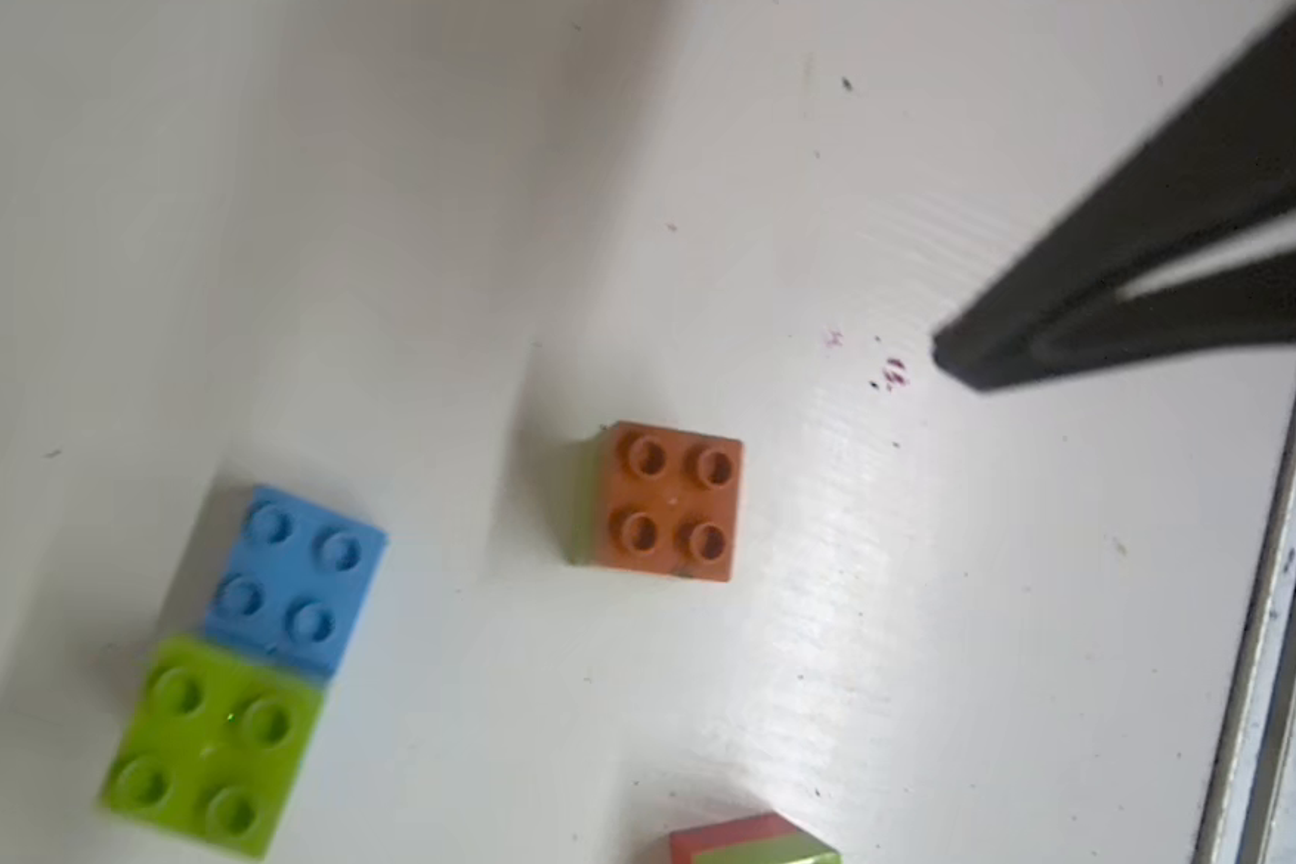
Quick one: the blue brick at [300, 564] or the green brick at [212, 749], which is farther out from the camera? blue brick
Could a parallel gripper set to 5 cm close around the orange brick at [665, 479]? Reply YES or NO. YES.
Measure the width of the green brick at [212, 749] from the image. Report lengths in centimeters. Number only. 3.0
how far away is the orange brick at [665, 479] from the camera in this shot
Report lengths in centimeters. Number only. 24.3
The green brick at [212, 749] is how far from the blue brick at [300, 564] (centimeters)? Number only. 5.1
